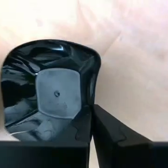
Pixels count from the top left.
- What distance is the glossy black wavy-edged mini plate at (49, 91) from the camera at? Tell me briefly.
- Around 11.7 cm.
- What distance is the spot at (102, 23) from the camera at? Tell me briefly.
- Around 12.3 cm.
- What distance is the spot at (143, 57) from the camera at? Tell me briefly.
- Around 12.0 cm.
- What distance is the spot at (12, 105) from the camera at? Tell me briefly.
- Around 12.3 cm.
- What distance is the spot at (80, 17) from the camera at? Tell me briefly.
- Around 12.6 cm.
- What distance is the spot at (24, 59) from the camera at? Tell me briefly.
- Around 11.2 cm.
- Kindly provide the distance between the spot at (80, 17) and the spot at (24, 59). Tell me briefly.
- Looks like 5.8 cm.
- Distance of the spot at (3, 52) from camera < 10 cm? Yes or no?
- No.
